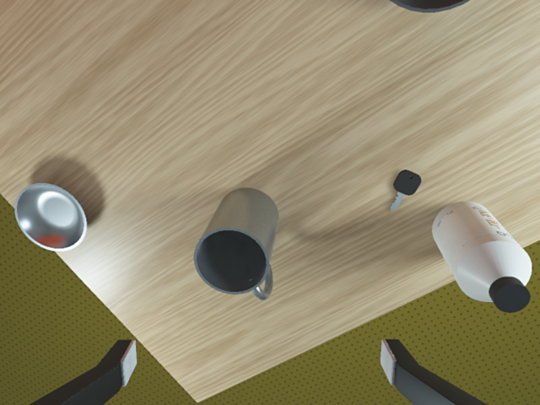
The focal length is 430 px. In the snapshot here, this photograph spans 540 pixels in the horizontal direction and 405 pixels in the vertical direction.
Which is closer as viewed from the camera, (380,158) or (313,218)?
(380,158)

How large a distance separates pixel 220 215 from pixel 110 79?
0.665ft

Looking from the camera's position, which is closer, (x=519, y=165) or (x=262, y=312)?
(x=519, y=165)

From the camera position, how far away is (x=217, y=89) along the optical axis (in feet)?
1.568

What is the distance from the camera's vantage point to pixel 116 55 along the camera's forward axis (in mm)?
476

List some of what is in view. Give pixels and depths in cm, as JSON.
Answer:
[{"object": "bottle", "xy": [483, 256], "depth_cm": 40.3}, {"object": "mug", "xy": [237, 251], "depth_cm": 52.3}, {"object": "bowl", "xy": [51, 217], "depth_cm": 56.0}, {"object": "key", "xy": [405, 186], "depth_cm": 49.3}]

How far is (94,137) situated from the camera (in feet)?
1.692

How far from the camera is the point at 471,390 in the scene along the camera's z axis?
1.515m

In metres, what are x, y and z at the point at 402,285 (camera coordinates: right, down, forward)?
(0.170, 0.106, 0.547)

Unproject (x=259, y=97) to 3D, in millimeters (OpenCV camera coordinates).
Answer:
(-12, -117, 476)

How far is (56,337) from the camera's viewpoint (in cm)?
163.1

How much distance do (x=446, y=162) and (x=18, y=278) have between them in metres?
1.564

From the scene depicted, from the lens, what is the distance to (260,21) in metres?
0.447

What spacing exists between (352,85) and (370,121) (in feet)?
0.148

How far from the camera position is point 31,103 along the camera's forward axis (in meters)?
0.508

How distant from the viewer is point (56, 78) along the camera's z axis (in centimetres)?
49.3

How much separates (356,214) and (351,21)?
0.216 meters
